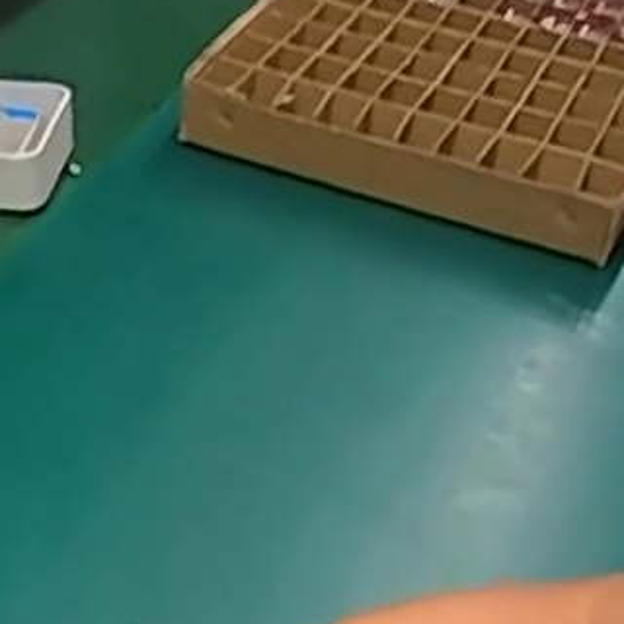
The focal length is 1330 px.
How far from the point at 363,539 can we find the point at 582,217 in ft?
0.77

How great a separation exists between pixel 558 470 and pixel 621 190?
0.668ft

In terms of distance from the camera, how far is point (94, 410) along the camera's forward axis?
679mm

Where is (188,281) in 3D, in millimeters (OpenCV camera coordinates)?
(-69, -17, 744)

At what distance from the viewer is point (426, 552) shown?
0.66 meters

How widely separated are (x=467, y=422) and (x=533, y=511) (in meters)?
0.06

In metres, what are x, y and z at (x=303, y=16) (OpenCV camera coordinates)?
(-0.007, -0.199, 0.919)

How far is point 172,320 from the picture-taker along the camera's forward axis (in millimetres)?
721

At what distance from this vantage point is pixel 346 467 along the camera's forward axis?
0.69 metres

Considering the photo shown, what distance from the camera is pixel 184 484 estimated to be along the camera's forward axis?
0.68m

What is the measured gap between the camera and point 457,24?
3.111 ft

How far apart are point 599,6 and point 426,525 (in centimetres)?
48.6

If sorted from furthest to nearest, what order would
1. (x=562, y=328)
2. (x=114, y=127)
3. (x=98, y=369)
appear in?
(x=114, y=127) > (x=562, y=328) > (x=98, y=369)

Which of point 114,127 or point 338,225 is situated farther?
point 114,127

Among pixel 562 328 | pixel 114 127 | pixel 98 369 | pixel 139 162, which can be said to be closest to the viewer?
pixel 98 369

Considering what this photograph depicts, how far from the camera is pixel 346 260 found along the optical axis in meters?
0.80

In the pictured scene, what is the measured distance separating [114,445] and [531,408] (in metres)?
0.22

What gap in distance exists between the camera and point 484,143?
833 millimetres

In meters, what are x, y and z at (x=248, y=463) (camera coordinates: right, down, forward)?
(-0.033, 0.078, 0.683)

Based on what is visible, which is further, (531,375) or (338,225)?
(338,225)

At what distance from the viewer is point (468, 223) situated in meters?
0.82

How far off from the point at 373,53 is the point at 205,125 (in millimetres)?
127

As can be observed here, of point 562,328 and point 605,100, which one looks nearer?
point 562,328
